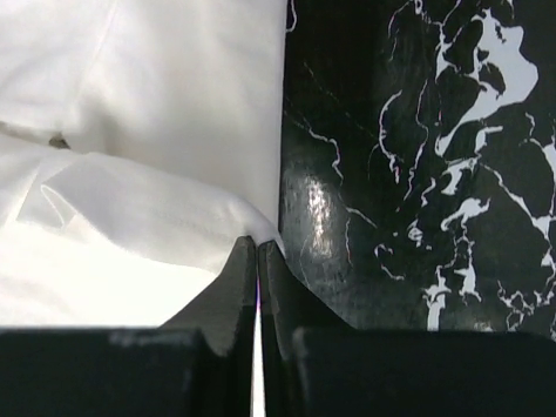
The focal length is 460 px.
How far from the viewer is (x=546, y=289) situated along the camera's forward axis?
0.228m

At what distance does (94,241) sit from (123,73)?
7.8cm

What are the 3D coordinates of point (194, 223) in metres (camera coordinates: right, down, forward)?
(-0.031, 0.005, 0.167)

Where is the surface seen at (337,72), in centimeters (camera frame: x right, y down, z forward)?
(2.4, -5.6, 18.6)

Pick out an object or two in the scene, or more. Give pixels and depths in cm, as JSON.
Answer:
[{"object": "cloth", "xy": [119, 196], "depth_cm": 17.9}]

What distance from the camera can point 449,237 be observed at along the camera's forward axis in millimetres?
218

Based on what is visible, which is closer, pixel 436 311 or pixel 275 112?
pixel 275 112

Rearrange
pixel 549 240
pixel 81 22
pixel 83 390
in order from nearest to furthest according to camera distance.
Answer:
pixel 83 390 → pixel 81 22 → pixel 549 240

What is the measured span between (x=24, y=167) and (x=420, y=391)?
19.8cm

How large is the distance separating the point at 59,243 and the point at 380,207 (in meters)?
0.150

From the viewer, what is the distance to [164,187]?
0.172m

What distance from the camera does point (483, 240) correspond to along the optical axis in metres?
0.217

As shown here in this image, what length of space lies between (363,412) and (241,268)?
8.5 centimetres

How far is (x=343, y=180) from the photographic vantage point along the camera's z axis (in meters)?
0.207

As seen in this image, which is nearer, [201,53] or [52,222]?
[201,53]

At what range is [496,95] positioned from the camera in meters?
0.187

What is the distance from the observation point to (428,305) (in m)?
0.236

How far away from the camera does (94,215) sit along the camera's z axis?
18.1cm
